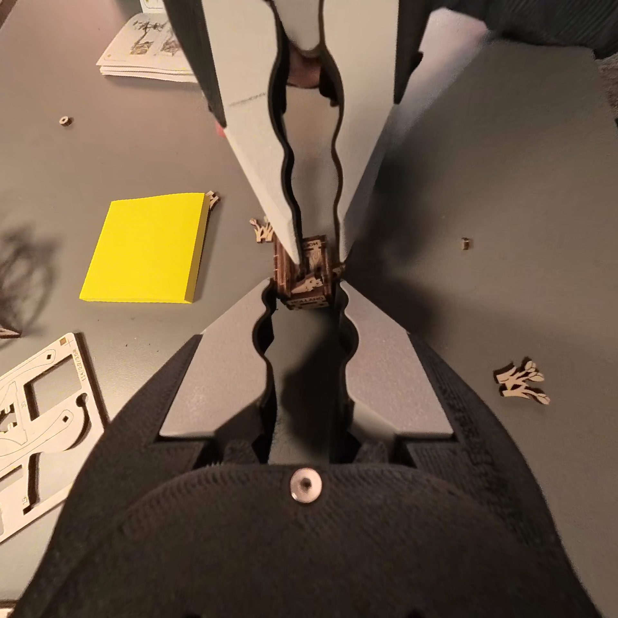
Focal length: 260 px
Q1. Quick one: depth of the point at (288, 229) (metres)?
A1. About 0.120 metres.

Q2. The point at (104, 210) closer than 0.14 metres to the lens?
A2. No.

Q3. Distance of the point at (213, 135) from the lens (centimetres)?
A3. About 20.7 centimetres.

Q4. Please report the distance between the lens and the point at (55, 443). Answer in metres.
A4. About 0.149 metres.

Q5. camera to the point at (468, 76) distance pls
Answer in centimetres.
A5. About 18.6 centimetres.

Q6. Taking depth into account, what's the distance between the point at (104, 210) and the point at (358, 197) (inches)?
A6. About 8.0 inches.

